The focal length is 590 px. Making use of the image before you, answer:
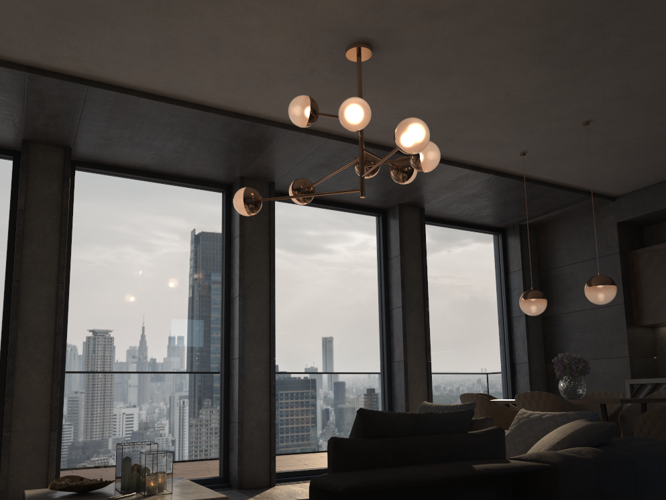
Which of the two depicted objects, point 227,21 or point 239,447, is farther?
point 239,447

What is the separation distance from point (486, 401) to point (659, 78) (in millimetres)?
2682

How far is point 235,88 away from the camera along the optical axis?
4447mm

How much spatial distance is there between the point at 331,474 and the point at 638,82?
395cm

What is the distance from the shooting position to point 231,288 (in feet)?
19.4

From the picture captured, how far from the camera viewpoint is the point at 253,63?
13.6 feet

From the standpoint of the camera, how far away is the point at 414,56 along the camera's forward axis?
409 cm

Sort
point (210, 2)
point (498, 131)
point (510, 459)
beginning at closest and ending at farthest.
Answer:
point (510, 459), point (210, 2), point (498, 131)

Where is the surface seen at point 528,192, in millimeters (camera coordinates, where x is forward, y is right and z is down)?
(6585, 2154, -628)

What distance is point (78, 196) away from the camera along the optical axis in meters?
5.49

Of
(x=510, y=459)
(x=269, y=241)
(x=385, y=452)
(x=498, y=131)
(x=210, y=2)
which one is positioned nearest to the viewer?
(x=385, y=452)

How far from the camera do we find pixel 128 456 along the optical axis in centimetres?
323

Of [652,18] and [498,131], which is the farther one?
[498,131]

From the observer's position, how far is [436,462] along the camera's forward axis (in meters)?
2.07

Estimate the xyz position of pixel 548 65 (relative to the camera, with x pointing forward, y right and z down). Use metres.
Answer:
(4.22, 1.49, -1.26)

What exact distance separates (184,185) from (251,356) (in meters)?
1.83

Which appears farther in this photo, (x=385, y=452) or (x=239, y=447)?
(x=239, y=447)

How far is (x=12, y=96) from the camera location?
14.5ft

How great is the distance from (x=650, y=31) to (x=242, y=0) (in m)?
2.53

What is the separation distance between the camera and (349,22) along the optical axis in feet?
12.2

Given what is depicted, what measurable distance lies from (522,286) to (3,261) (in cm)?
583

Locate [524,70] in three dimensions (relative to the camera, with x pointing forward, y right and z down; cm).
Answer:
(427, 134, -125)

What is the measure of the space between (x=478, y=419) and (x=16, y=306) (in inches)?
146
